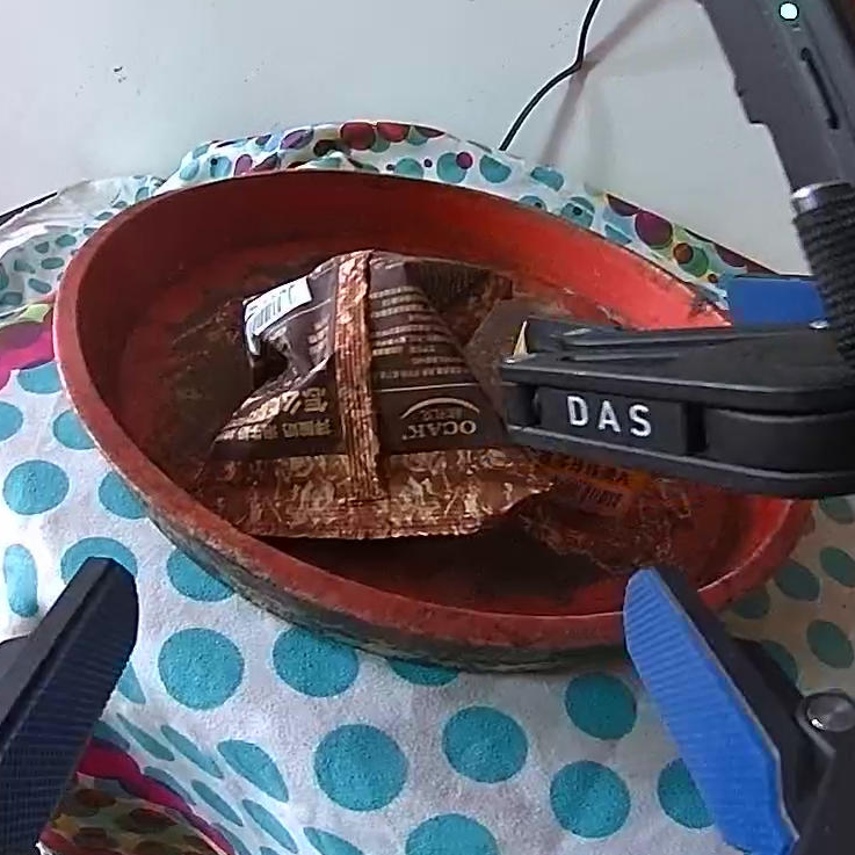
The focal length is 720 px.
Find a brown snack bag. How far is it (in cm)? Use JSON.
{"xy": [368, 430], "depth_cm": 21.7}
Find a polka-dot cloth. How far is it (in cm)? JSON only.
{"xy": [433, 854], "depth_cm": 15.4}
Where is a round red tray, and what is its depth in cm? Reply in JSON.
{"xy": [149, 335], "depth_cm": 30.6}
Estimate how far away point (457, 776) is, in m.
0.169
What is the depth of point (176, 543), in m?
0.209
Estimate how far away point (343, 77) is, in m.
0.630
